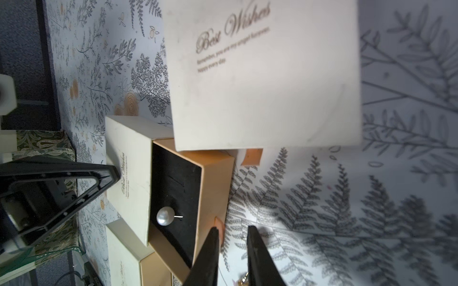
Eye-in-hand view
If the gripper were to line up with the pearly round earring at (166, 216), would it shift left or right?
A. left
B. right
A.
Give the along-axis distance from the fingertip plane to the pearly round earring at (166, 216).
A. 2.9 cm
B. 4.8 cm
A.
